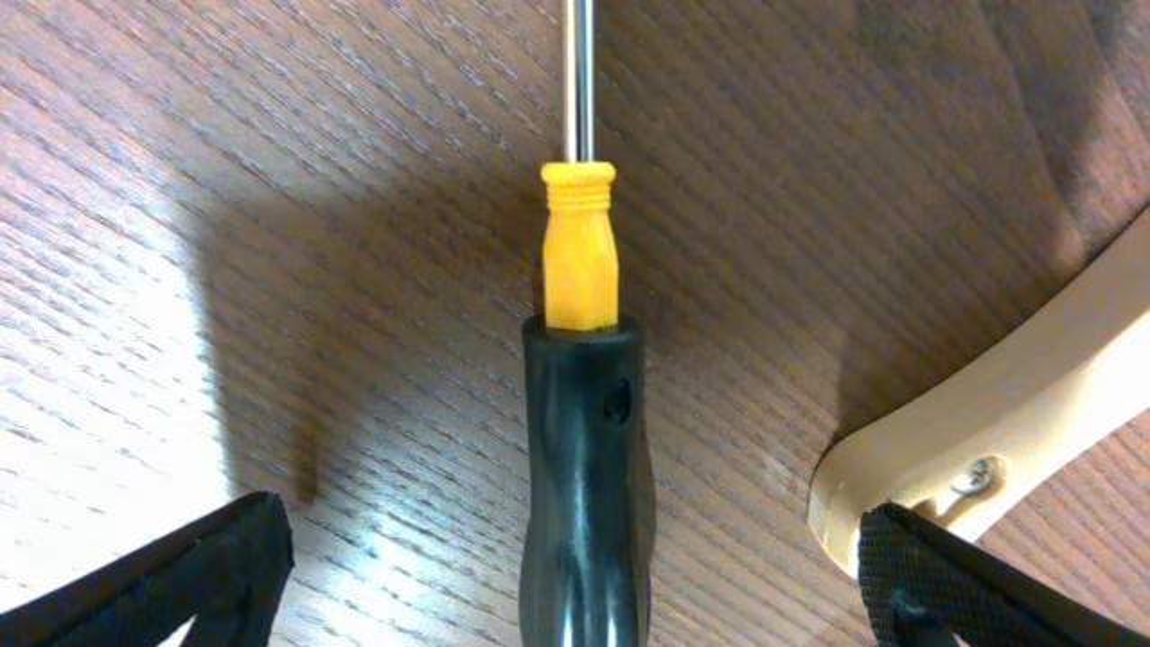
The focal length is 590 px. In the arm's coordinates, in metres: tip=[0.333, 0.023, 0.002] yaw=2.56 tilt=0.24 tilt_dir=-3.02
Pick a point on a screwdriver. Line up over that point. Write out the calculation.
Screwdriver: pixel (584, 586)
Where the gripper would land: (573, 531)
Error right in the image ≈ 0.001 m
Error up in the image ≈ -0.007 m
Image right, in the arm's axes = (cos(yaw), sin(yaw)) = (cos(2.56), sin(2.56)) = (-0.836, 0.549)
Image up, in the arm's axes = (-sin(yaw), cos(yaw)) = (-0.549, -0.836)
Move = error right * image right + error up * image up = 0.001 * (-0.836, 0.549) + (-0.007) * (-0.549, -0.836) = (0.003, 0.006) m
Target = tip + move = (0.333, 0.023) + (0.003, 0.006) = (0.336, 0.029) m
Distance to move = sqrt(0.003^2 + 0.006^2) = 0.007 m
Already lined up (within 0.02 m)? 0.007 < 0.02, so yes
